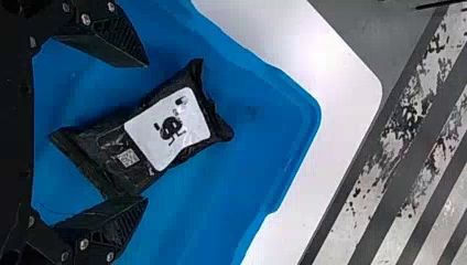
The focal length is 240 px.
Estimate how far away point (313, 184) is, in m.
0.36
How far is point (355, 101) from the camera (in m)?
0.37
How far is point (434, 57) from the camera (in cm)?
172.9
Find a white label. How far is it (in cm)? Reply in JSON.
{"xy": [169, 128], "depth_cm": 21.4}
